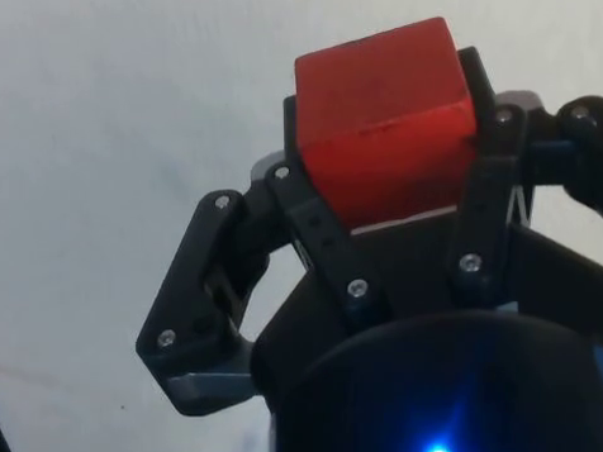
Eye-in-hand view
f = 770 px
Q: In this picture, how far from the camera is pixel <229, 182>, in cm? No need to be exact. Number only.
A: 57
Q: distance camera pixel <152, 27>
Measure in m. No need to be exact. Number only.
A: 0.49
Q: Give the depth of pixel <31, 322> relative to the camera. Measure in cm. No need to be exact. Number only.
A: 66
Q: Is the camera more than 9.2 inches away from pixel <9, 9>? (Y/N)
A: Y
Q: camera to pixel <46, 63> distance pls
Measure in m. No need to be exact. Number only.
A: 0.51
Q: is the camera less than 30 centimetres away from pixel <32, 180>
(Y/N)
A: N
